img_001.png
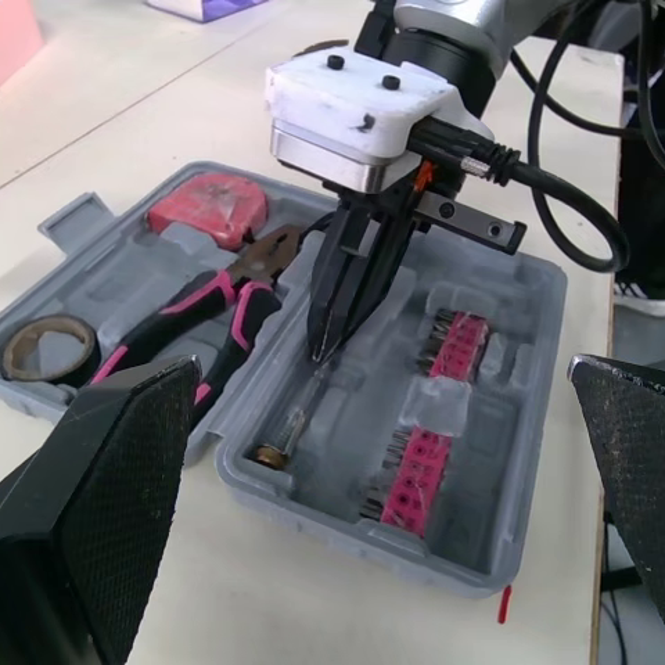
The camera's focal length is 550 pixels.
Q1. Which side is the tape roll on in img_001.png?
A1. Left.

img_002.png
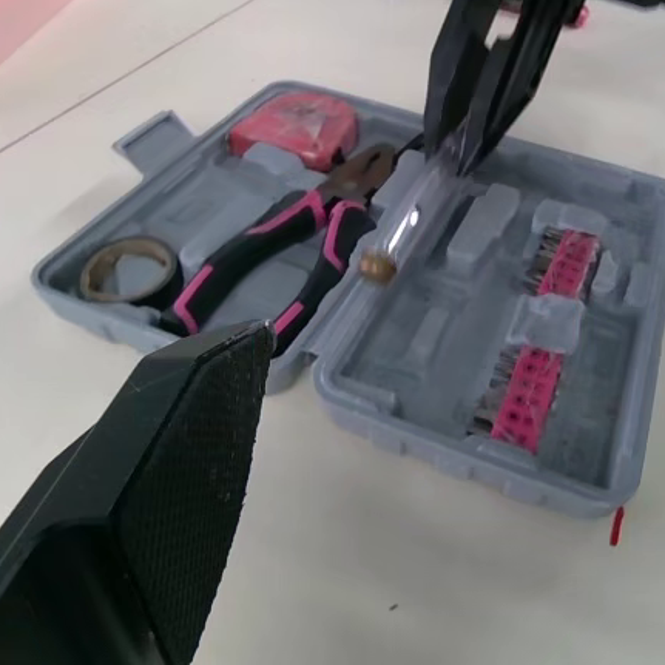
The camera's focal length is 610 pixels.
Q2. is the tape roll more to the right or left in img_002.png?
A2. Left.

